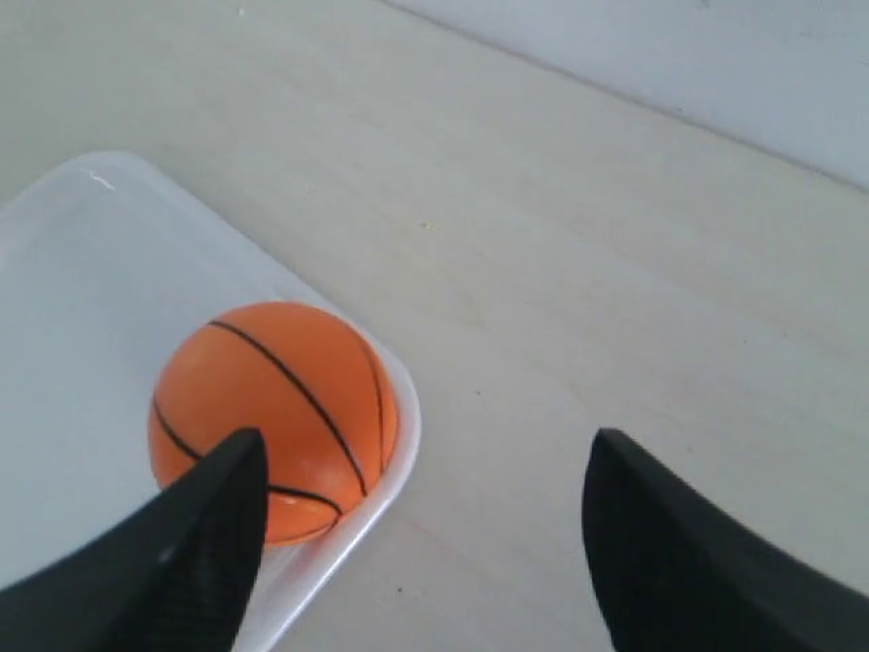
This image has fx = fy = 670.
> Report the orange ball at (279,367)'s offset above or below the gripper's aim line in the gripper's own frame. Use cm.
0.6 up
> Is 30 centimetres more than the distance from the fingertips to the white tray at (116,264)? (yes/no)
yes
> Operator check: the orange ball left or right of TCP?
left
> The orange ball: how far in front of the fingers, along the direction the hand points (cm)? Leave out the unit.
3.2
